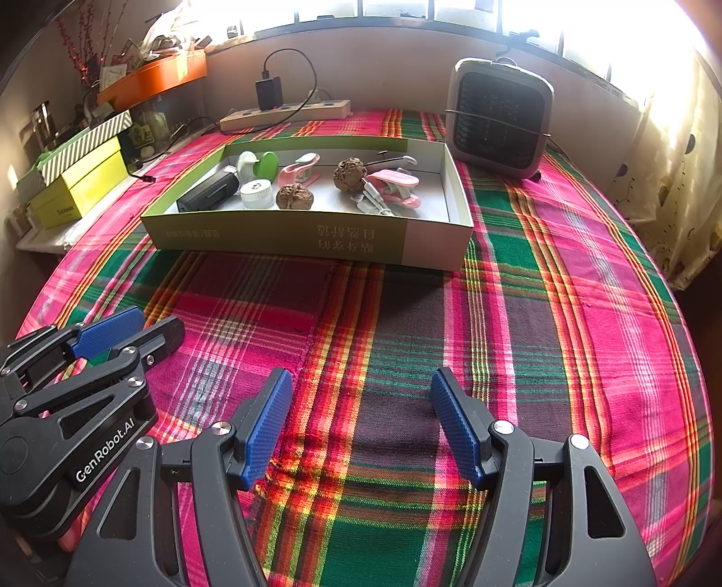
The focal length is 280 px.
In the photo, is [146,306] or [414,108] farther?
[414,108]

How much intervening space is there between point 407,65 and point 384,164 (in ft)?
1.321

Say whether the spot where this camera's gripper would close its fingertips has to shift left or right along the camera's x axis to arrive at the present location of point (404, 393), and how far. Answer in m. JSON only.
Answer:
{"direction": "right", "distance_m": 0.020}

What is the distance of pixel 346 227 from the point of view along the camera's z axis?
0.496 feet

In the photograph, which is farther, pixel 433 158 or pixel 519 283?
pixel 433 158

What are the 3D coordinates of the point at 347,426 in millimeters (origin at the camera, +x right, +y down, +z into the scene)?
(-5, 53, 111)

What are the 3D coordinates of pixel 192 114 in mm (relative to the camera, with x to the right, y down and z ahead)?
(-396, -446, 455)

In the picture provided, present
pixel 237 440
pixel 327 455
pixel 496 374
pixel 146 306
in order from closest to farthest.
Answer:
pixel 237 440 → pixel 327 455 → pixel 496 374 → pixel 146 306

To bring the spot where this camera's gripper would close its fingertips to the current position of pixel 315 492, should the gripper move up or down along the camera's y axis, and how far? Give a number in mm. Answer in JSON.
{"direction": "down", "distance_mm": 40}

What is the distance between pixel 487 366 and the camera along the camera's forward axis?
127 millimetres

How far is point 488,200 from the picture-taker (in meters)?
0.228

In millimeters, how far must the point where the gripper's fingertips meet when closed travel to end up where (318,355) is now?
24

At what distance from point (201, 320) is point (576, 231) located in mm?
326

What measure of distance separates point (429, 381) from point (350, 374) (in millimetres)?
37

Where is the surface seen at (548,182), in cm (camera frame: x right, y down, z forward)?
(24.6, -15.6, 27.4)

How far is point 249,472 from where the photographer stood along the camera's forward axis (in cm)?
6.1

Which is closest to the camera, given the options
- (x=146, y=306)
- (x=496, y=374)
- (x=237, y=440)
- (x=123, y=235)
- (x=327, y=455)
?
(x=237, y=440)

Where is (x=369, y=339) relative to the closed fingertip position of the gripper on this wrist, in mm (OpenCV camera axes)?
(4, -18, 10)

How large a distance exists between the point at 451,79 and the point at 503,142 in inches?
3.62

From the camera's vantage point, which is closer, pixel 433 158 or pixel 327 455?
pixel 327 455

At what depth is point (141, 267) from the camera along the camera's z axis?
181 mm

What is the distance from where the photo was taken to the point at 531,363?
0.415 feet

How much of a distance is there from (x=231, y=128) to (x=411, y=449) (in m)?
0.585

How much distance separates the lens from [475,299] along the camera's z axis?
6.08 inches

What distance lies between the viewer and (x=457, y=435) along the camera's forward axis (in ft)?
0.259

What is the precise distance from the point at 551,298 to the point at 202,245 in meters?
0.247

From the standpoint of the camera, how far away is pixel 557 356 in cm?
12.8
